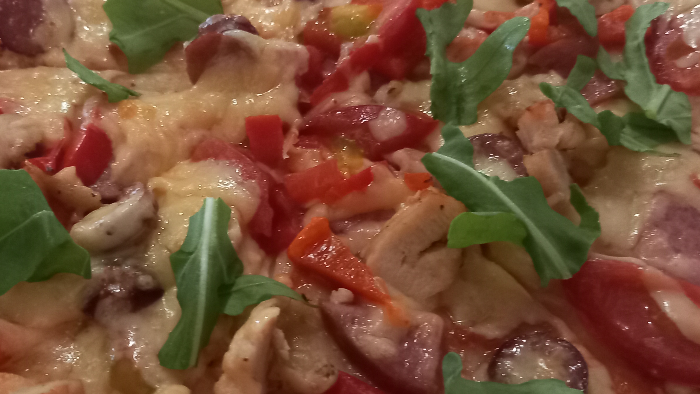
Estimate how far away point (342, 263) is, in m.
0.177
